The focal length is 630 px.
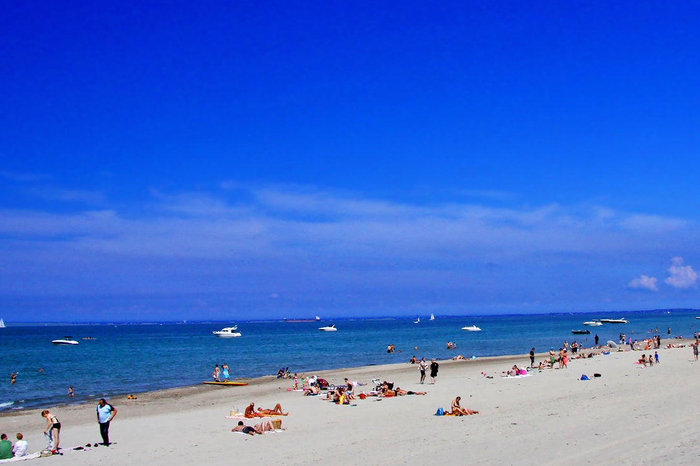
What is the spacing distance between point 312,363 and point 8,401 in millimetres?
24778

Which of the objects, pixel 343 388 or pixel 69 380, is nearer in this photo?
pixel 343 388

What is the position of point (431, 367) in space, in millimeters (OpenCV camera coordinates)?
(4159, 6873, 31441)

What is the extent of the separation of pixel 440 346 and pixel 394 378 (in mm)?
39483

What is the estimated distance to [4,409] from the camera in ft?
94.1

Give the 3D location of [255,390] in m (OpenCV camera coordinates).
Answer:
(-4.88, 8.21, 32.43)

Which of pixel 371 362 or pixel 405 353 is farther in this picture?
pixel 405 353

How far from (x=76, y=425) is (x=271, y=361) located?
3447cm

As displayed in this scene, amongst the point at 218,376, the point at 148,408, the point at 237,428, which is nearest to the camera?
the point at 237,428

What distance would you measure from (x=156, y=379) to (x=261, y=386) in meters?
10.8

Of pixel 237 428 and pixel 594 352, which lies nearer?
pixel 237 428

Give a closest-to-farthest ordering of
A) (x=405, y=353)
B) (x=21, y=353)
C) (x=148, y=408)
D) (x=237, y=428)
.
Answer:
(x=237, y=428) < (x=148, y=408) < (x=405, y=353) < (x=21, y=353)

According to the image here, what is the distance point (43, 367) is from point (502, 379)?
40414 mm

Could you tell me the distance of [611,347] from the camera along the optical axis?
53.4 meters

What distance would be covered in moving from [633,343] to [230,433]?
4879 centimetres

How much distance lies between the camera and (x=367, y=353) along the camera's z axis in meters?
65.7

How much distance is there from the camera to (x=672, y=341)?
63.4m

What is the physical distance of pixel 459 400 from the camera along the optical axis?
20.6 metres

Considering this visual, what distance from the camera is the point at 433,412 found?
67.6 ft

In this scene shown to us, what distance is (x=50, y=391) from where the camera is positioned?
35994mm

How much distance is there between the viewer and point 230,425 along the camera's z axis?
19465 millimetres

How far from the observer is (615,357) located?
42378 millimetres

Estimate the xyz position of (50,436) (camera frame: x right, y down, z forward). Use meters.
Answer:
(-7.57, 5.17, 16.06)
